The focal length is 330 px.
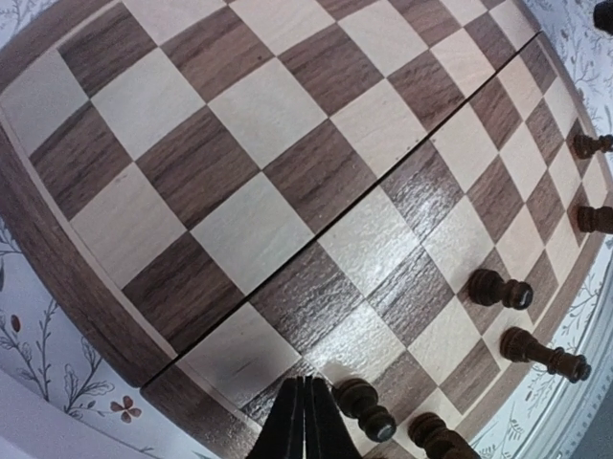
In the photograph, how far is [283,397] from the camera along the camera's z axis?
0.078 m

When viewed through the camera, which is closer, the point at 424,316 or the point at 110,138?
the point at 110,138

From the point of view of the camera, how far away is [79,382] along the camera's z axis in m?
0.111

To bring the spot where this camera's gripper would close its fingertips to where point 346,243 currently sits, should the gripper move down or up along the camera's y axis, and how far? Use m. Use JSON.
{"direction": "up", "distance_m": 0.045}

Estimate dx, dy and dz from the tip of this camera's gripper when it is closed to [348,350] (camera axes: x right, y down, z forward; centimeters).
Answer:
(1.6, -0.6, 1.9)

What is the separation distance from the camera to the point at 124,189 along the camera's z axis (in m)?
0.095

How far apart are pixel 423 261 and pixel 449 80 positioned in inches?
3.11

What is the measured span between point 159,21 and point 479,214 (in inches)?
5.89

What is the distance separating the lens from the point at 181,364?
9.9 centimetres

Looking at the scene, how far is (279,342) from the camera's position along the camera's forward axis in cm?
10.7

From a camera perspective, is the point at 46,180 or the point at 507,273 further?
the point at 507,273

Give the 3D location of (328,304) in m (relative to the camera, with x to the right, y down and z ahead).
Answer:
(0.008, 0.028, 0.111)

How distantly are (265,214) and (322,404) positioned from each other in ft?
0.199

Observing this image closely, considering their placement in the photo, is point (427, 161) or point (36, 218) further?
point (427, 161)

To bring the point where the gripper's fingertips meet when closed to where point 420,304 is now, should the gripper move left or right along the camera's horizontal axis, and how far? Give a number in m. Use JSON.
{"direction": "right", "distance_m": 0.046}

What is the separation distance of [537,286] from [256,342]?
144mm

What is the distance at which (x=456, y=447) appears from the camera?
0.098 m

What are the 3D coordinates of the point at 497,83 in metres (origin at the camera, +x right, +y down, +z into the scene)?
(0.095, -0.069, 0.131)

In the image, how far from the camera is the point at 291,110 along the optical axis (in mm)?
107

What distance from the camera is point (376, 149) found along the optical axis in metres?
0.115

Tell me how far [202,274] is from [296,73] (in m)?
0.076

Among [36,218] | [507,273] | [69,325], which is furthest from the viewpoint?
[507,273]

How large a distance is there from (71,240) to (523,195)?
19.1 cm

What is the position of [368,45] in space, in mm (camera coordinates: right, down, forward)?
(25, -71, 114)

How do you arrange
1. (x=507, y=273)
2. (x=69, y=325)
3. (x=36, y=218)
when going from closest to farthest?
(x=36, y=218) < (x=69, y=325) < (x=507, y=273)

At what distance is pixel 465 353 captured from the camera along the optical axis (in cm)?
12.7

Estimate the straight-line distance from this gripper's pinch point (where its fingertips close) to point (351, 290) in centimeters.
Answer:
3.8
